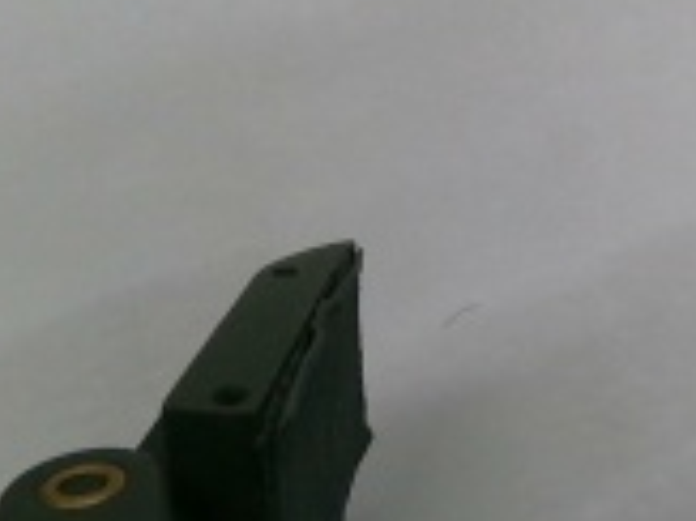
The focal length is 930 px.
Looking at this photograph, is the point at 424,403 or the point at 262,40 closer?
the point at 424,403

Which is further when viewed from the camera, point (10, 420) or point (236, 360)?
point (10, 420)

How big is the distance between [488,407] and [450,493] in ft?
0.04

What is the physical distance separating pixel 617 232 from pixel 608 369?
0.071ft

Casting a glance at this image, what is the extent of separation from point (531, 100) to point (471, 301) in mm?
36

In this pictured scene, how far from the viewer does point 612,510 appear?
121 mm

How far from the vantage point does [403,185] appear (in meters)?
0.14

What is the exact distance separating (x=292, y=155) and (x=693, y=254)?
0.207 ft

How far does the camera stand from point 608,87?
147 millimetres

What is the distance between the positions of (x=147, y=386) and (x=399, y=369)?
1.36 inches

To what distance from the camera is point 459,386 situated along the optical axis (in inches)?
5.11

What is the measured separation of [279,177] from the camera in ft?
0.48

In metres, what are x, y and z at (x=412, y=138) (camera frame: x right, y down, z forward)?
(0.010, -0.019, 0.146)

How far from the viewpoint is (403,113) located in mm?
148

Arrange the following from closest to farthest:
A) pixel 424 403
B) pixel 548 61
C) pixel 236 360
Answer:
pixel 236 360 → pixel 424 403 → pixel 548 61

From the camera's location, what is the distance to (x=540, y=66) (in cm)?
14.9

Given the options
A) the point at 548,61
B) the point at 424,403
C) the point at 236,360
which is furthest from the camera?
the point at 548,61

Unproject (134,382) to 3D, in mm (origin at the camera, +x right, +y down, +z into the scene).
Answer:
(-29, 17, 135)

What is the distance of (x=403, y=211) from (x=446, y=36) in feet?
0.11

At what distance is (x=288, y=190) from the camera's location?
0.473 ft

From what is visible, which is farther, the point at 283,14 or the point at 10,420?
the point at 283,14

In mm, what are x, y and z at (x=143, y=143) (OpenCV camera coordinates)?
(-30, -18, 149)

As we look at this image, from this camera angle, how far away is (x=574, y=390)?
5.04 inches
